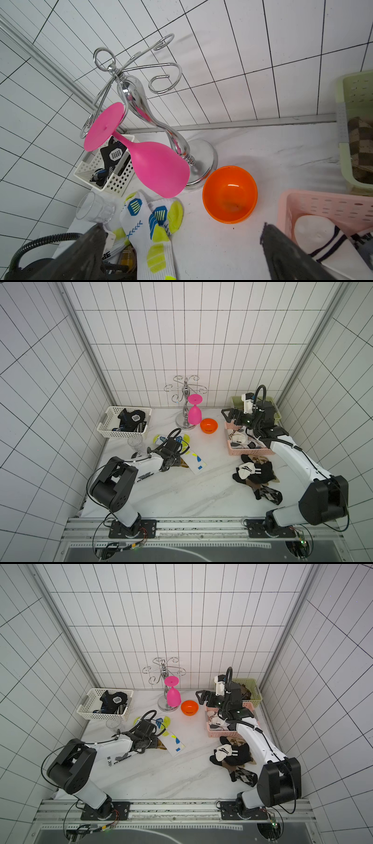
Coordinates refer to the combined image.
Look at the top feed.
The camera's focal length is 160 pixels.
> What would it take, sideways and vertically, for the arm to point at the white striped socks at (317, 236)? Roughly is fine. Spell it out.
twenty-one centimetres right and fifteen centimetres down
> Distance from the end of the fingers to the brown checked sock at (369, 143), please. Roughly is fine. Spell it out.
thirty-six centimetres
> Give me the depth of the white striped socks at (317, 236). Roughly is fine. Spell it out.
twenty-six centimetres
